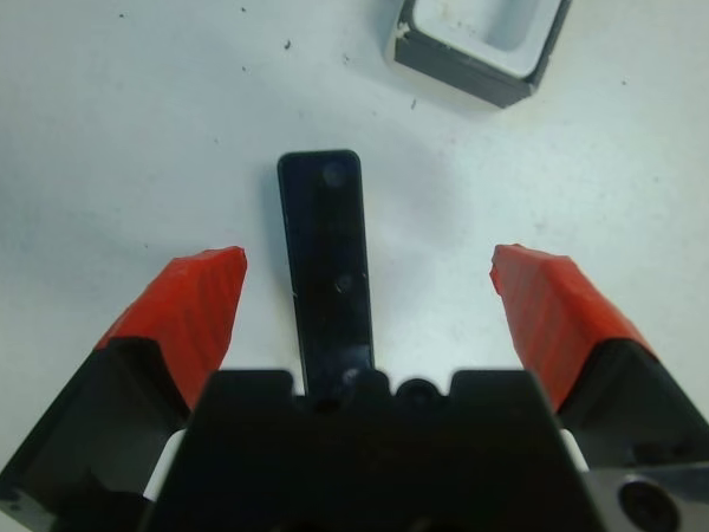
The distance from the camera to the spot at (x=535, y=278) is 4in.
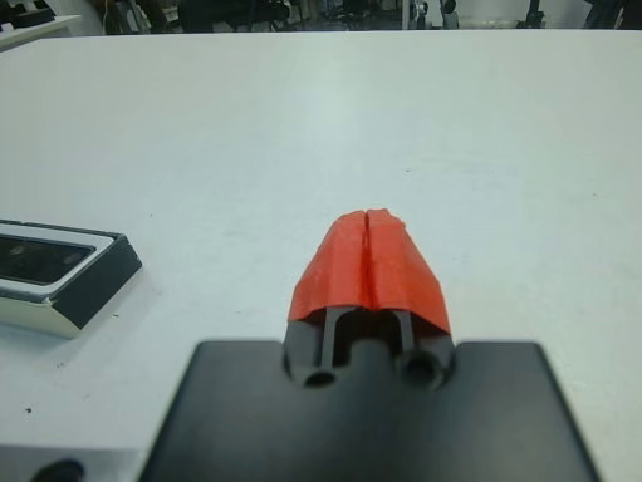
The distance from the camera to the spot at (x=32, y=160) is 14in.
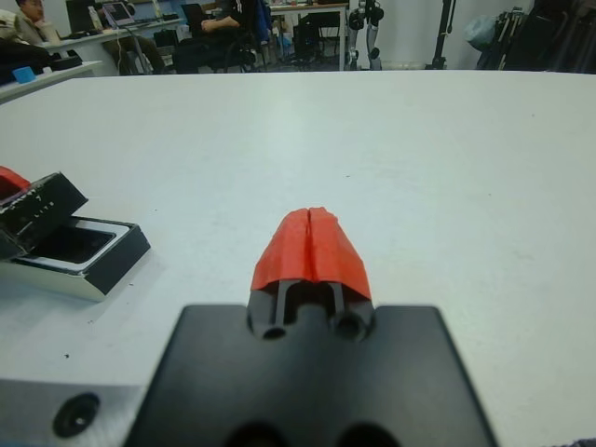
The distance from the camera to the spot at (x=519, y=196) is 9in.
